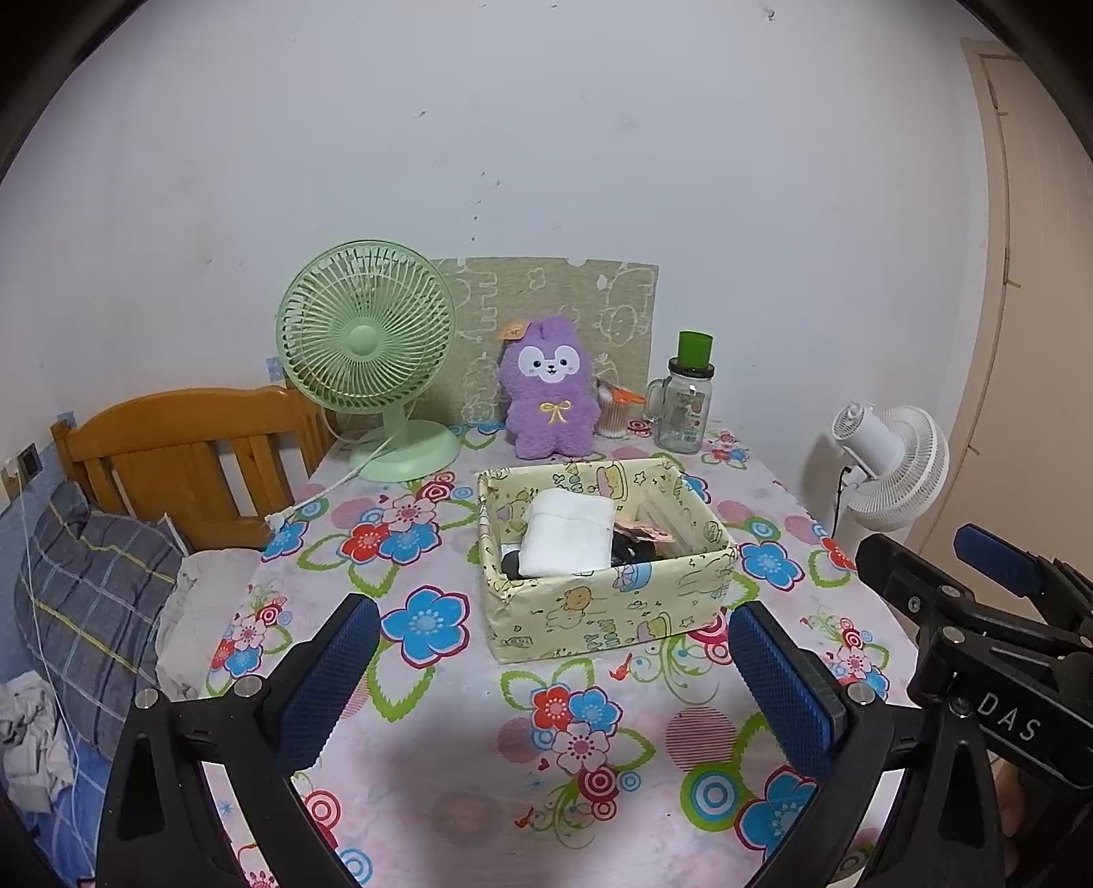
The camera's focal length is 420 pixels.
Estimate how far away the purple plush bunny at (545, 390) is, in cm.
63.0
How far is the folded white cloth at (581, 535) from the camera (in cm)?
34.3
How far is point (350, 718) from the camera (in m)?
0.261
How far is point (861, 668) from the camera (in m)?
0.288
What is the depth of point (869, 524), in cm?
68.7
